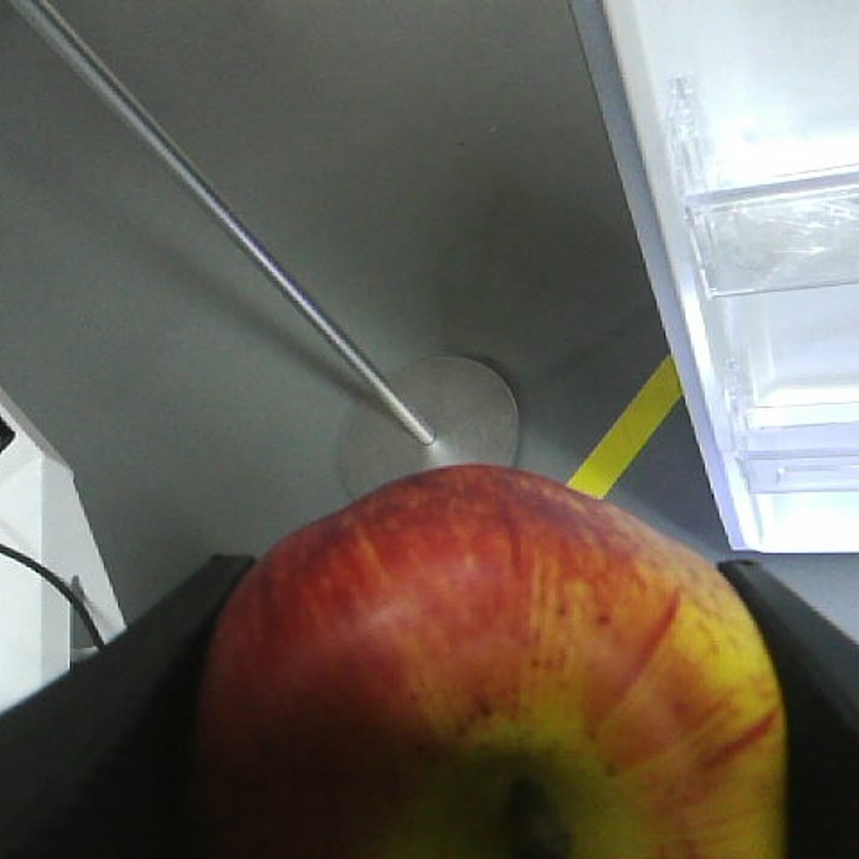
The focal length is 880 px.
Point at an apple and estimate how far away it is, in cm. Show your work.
Position in the image: (475, 666)
Edges: (206, 662), (770, 662)
Size in pixels = 770 - 206 = 564 px
Real size ≈ 5.5 cm
Distance from the camera = focal length · real size / size in pixels = 880 · 5.5 / 564 = 8.6 cm
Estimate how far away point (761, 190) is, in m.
0.402
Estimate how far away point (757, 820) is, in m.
0.064
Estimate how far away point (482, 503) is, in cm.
10.0
